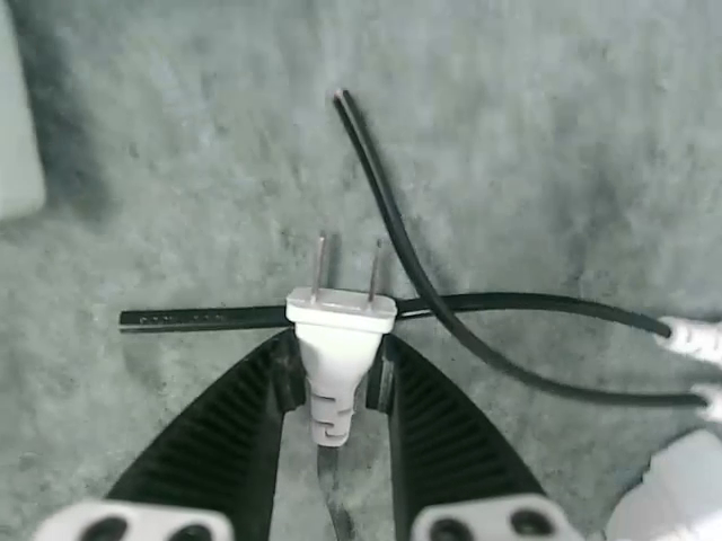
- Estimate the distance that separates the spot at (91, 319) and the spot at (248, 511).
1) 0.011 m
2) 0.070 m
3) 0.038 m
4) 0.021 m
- 2
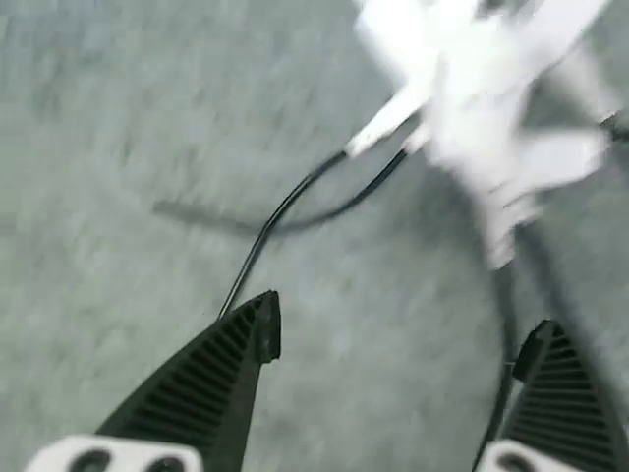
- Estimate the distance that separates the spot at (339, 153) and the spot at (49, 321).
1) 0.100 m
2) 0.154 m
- 2
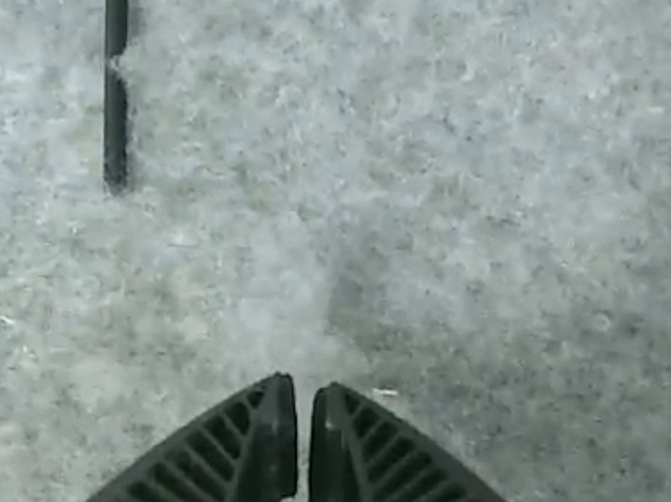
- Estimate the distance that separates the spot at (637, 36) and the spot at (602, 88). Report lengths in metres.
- 0.013 m
